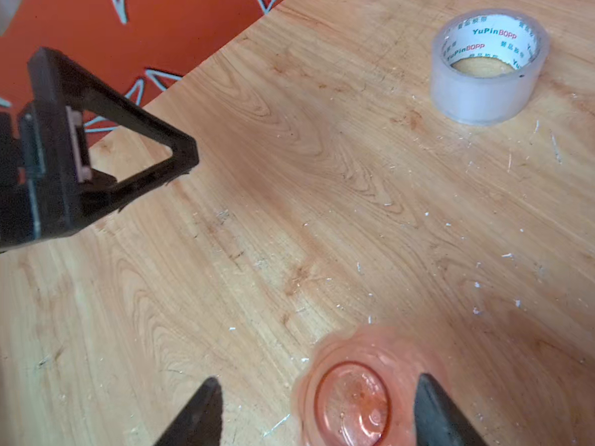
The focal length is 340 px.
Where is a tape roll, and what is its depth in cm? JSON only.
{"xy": [502, 34], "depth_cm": 31.8}
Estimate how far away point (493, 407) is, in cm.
20.9
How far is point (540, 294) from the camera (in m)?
0.233
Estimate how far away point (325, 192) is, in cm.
31.5
